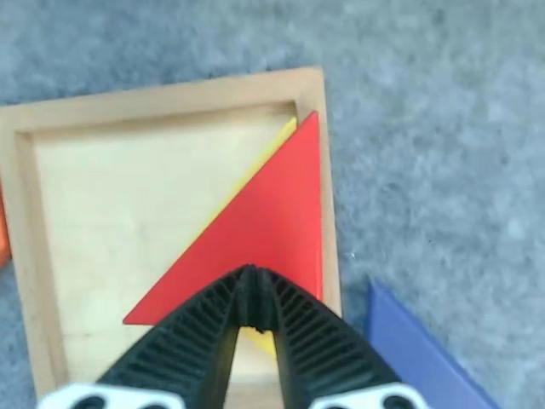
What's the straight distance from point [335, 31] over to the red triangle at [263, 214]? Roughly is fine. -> Approx. 7 centimeters.
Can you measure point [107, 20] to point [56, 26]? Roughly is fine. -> Approx. 2 centimeters.
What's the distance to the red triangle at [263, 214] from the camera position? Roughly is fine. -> Approx. 13 centimeters.
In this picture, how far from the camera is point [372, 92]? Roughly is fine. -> Approx. 13 centimeters.
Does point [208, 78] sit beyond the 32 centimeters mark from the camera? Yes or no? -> No.
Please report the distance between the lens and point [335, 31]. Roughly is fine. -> Approx. 13 centimeters.
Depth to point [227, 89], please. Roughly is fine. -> Approx. 13 centimeters.
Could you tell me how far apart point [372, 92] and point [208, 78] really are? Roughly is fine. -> Approx. 6 centimeters.
